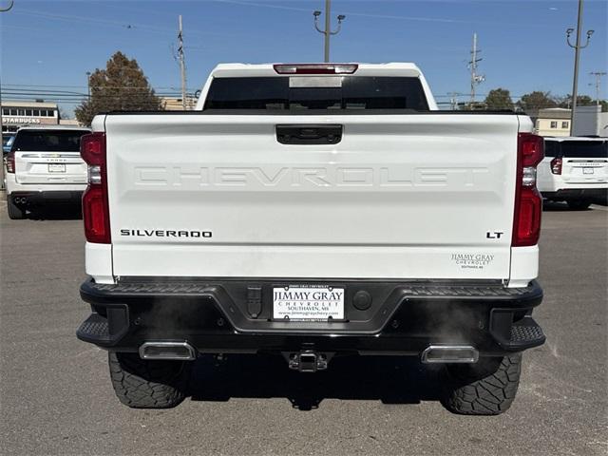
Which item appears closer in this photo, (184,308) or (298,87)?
(184,308)

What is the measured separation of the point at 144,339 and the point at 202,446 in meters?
0.76

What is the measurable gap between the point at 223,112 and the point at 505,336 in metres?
1.81

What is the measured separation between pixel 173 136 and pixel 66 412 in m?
1.95

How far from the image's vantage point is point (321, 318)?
310cm

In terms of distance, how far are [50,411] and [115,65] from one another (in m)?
68.9

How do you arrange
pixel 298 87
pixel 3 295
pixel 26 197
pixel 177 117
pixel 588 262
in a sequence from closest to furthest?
pixel 177 117
pixel 298 87
pixel 3 295
pixel 588 262
pixel 26 197

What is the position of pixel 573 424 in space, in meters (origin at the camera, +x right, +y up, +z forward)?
(1.62, -1.18, 3.65)

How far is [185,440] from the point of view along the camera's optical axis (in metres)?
3.45

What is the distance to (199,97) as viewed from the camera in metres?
5.42

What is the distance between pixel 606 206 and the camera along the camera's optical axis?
17.0m

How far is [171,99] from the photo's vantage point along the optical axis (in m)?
77.5

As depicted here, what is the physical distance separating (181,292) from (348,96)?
279 cm

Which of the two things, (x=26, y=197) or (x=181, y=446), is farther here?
(x=26, y=197)

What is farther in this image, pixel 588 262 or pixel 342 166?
pixel 588 262

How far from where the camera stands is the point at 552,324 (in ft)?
18.8

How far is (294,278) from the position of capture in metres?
3.10

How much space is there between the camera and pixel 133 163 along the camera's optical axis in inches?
119

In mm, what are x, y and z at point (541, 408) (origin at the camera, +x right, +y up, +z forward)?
(1521, -1157, 3873)

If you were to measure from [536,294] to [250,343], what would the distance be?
1.47 meters

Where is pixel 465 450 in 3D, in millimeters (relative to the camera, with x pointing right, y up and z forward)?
(891, -1232, 3352)

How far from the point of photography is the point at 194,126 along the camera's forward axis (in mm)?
3008

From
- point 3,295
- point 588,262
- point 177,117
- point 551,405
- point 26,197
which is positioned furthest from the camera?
point 26,197
